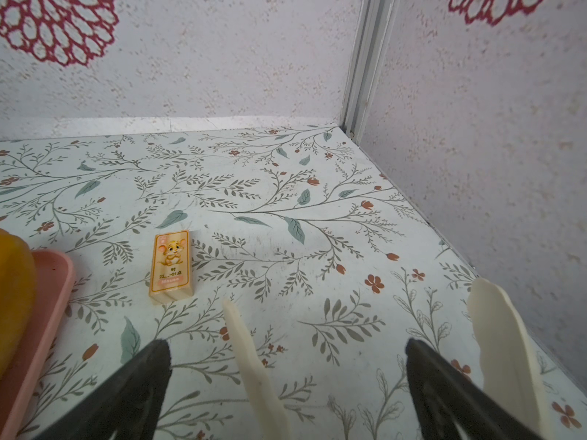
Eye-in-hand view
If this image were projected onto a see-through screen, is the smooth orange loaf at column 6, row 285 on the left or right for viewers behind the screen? right
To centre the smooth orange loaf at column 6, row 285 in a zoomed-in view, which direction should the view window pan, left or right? left
